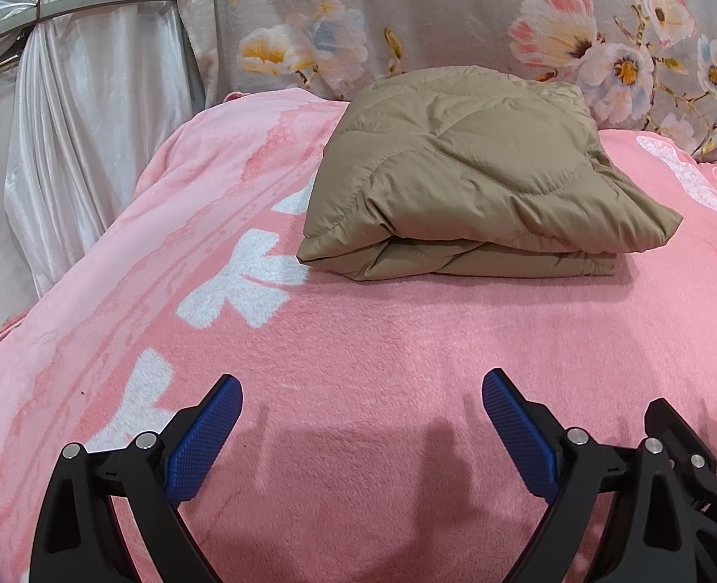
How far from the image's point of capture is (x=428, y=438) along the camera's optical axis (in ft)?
0.412

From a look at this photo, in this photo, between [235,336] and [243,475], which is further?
[235,336]

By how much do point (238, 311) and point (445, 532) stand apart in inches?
7.17

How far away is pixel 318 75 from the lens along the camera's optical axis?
1.785 ft

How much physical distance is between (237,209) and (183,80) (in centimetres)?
43.6

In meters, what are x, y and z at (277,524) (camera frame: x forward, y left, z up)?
(0.102, 0.035, -0.099)

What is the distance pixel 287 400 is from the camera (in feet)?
0.492

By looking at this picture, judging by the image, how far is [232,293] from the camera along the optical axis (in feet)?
0.722

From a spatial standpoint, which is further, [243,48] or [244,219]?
[243,48]

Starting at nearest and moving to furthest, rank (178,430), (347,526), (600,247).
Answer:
(178,430)
(347,526)
(600,247)

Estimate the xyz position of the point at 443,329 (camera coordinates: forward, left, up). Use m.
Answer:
(0.172, -0.049, -0.022)

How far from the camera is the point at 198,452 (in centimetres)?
7.3

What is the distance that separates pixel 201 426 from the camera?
7.8 cm

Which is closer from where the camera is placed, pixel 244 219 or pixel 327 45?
pixel 244 219

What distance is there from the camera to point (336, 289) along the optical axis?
20.8 cm

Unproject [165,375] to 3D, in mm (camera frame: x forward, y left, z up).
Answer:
(167, 124, -55)

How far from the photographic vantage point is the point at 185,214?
360mm

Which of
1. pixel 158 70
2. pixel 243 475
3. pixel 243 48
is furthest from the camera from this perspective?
pixel 243 48

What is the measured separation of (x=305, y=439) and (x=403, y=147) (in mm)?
168

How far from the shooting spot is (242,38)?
460 millimetres

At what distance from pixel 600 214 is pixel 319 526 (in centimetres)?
20.6

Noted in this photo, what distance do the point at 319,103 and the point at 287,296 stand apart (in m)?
0.526

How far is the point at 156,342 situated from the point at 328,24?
0.610 meters
